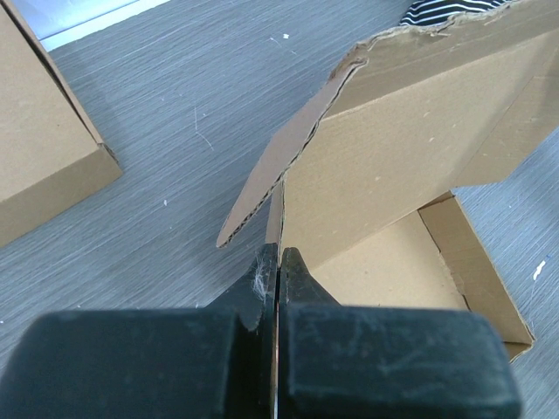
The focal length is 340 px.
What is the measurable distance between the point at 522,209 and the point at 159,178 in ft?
1.57

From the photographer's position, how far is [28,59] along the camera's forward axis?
0.30m

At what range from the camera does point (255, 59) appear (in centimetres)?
42.2

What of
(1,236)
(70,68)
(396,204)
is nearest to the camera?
(396,204)

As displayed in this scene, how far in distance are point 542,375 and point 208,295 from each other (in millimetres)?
429

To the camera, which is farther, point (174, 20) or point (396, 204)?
point (174, 20)

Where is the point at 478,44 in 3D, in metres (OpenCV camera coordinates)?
(0.096, -0.081, 0.164)

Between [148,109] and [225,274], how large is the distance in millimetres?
204

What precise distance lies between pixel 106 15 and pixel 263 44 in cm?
18.6

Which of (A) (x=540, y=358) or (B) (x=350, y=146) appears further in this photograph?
(A) (x=540, y=358)

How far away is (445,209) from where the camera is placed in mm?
397

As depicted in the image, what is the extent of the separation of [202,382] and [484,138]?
301 mm

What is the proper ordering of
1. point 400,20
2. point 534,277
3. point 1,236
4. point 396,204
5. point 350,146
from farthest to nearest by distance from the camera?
point 400,20
point 534,277
point 1,236
point 396,204
point 350,146

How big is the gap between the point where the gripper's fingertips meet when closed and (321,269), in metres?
0.24

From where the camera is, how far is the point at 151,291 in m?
0.35

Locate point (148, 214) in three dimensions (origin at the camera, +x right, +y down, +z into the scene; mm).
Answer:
(-140, 4, 362)

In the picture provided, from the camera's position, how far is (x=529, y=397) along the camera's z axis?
41.6 cm

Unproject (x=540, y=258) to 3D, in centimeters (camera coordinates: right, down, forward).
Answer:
(35.3, 6.5, 45.8)

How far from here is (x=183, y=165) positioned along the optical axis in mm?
380

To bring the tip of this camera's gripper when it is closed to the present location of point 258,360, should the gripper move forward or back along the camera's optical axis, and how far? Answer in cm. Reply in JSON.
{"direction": "back", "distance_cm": 9.6}

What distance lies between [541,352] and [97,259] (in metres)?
0.54

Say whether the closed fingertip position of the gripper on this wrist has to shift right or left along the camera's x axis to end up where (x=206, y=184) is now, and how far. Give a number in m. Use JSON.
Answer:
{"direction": "left", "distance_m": 0.080}

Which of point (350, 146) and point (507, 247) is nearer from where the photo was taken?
point (350, 146)

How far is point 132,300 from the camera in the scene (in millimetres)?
343

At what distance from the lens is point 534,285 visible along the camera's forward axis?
44.8cm

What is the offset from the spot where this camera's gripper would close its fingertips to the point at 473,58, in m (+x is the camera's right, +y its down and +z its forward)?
(0.101, -0.095, 0.023)

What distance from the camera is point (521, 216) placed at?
465mm
